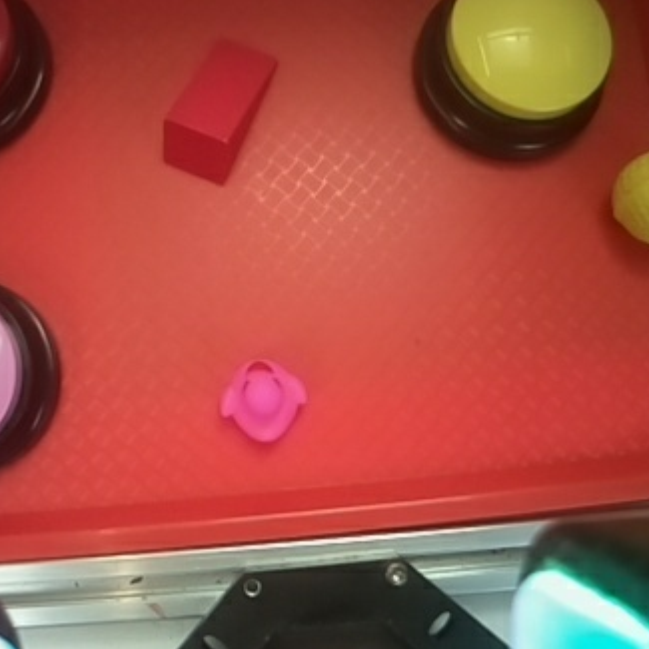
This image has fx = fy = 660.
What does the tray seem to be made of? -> Textured plastic
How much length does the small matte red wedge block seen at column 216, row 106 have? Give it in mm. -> 61 mm
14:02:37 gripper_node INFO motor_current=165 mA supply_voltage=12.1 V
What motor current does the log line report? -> The log line reports a motor current of 165 mA.
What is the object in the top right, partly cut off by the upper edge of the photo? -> A yellow dome button with a black base
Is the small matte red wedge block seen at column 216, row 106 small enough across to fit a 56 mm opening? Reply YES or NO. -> YES
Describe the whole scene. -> A red tray with a woven texture holds several round dome buttons on black bases, a red block, a small pink rubbery figure and part of a yellow ball. Below the tray's edge are a silvery metal rail and a black bracket with screws. Part of a dark object with a glowing teal surface shows in the bottom right corner.
